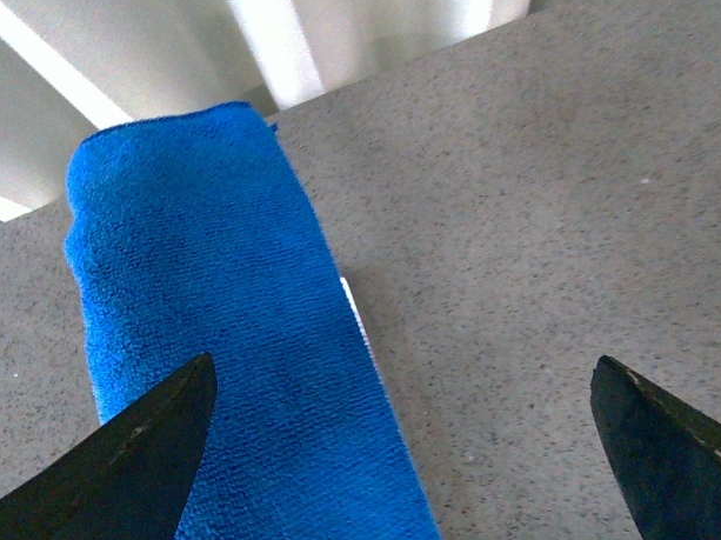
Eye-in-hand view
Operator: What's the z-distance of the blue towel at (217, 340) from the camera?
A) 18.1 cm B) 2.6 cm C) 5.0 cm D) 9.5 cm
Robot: A) 18.1 cm
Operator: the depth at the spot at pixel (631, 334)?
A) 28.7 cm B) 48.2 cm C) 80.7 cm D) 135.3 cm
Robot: A) 28.7 cm
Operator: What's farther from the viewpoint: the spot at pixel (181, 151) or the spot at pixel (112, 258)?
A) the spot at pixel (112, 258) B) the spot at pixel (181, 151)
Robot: B) the spot at pixel (181, 151)
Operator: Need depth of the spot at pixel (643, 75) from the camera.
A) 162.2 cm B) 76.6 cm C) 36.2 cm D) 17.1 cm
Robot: C) 36.2 cm
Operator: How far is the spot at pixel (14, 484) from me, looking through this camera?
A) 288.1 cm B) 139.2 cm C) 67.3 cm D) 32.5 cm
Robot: D) 32.5 cm
